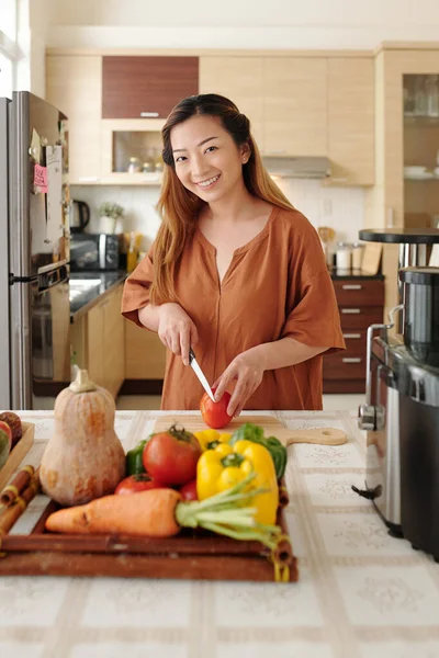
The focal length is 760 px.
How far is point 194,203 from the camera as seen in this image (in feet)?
6.66

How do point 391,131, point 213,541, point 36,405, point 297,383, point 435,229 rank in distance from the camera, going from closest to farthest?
1. point 213,541
2. point 435,229
3. point 297,383
4. point 36,405
5. point 391,131

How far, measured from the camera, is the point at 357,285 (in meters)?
5.20

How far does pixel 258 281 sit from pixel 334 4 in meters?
4.23

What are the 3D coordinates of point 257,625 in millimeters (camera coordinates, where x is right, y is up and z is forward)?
(42, -328, 842)

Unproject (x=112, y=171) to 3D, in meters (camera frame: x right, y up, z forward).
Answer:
(-0.74, 1.09, 5.29)

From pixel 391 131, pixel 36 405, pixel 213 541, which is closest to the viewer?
pixel 213 541

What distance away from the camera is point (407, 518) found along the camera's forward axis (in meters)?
1.05

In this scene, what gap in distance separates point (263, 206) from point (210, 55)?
3.56m

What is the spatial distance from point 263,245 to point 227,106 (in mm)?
349

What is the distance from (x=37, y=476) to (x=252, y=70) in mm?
4519

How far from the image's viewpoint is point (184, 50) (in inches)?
204

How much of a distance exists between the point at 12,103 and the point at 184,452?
7.68ft

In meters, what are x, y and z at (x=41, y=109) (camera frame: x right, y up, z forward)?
(-0.73, 0.90, 3.13)

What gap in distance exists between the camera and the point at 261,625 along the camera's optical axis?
842 mm

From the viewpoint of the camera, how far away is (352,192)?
5.69 meters

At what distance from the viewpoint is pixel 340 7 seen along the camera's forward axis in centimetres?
545

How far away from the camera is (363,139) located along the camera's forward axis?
5.30 m

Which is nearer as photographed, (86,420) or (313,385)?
(86,420)

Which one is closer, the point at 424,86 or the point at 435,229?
the point at 435,229

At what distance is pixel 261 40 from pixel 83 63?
1.24 metres

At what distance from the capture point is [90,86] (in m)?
5.23

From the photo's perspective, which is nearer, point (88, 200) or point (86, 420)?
point (86, 420)
